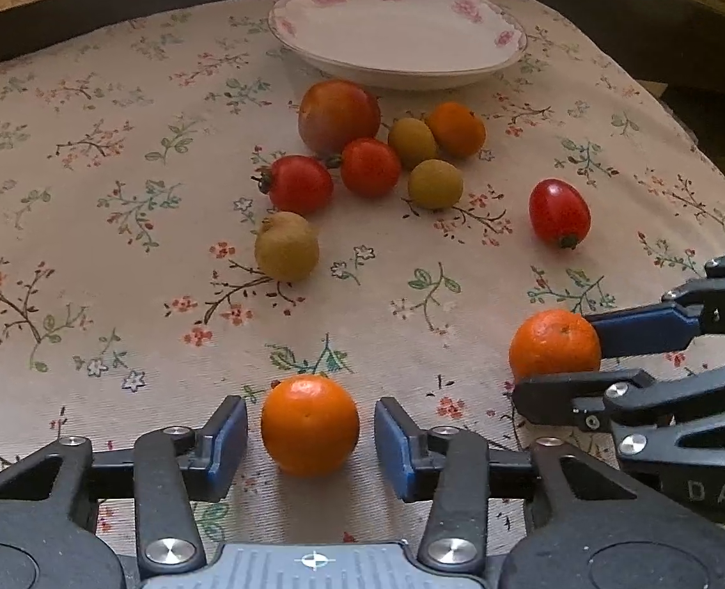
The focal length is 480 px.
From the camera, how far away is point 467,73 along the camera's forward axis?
25.2 cm

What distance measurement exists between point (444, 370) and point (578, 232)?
96 millimetres

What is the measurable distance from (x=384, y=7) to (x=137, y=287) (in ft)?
1.017

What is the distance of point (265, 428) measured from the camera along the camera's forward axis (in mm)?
137

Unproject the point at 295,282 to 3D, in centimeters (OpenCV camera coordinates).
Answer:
(-2.9, -0.5, 20.3)

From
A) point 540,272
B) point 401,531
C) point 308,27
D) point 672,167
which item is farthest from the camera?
point 308,27

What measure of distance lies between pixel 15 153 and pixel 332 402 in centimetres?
27.6

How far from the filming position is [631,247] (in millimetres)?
230

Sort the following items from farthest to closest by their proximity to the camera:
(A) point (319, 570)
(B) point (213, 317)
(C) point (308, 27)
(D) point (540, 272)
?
(C) point (308, 27) > (D) point (540, 272) > (B) point (213, 317) > (A) point (319, 570)

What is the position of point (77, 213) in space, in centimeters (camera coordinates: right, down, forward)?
(-14.9, -4.4, 21.7)

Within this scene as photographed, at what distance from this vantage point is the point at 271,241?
0.187m

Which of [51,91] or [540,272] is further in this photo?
[51,91]

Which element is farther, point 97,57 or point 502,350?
point 97,57

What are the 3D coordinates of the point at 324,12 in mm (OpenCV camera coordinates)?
(-25, -225, 334)

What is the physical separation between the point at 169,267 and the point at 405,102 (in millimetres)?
180

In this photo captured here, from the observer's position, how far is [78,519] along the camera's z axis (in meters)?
0.063

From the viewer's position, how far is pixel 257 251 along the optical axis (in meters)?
0.189

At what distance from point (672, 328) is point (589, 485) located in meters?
0.100

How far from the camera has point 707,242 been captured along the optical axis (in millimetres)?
234

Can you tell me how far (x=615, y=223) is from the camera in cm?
23.9

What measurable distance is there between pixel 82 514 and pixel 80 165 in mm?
238

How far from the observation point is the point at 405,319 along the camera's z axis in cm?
19.7

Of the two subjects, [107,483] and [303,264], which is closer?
[107,483]
